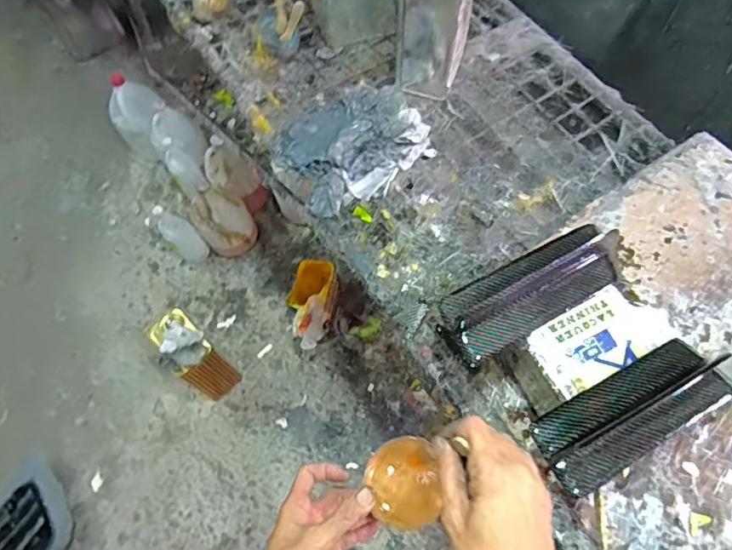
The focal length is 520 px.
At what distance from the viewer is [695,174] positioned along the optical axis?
2.802 ft

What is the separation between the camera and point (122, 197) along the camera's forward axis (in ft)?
5.990

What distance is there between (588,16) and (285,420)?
59.07 inches

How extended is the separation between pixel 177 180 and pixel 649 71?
1485 millimetres

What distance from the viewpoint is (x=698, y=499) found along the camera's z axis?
0.642 meters

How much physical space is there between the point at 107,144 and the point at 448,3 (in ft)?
5.437

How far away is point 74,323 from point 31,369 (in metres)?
0.163

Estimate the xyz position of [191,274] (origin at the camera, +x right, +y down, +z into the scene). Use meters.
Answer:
(-0.536, -0.003, 1.682)

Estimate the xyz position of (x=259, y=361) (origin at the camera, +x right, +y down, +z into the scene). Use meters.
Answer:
(-0.299, 0.245, 1.530)

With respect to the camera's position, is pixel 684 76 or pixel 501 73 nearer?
pixel 501 73

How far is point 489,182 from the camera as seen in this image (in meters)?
0.901

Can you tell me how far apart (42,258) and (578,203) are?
1.659m

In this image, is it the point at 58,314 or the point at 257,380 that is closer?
the point at 257,380

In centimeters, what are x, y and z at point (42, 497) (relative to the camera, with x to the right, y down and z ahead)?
(-78.9, 54.7, 137.6)

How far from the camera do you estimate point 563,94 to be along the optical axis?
969 mm

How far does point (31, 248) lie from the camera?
1.793 m

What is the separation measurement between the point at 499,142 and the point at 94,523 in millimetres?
1325

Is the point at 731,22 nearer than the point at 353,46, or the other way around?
the point at 353,46

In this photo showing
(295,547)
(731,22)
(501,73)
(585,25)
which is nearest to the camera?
(295,547)

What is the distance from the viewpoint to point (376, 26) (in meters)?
1.031

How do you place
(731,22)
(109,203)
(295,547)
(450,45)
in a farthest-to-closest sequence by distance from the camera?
(109,203), (731,22), (450,45), (295,547)

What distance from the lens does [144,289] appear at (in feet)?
5.462

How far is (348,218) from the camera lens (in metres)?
0.877
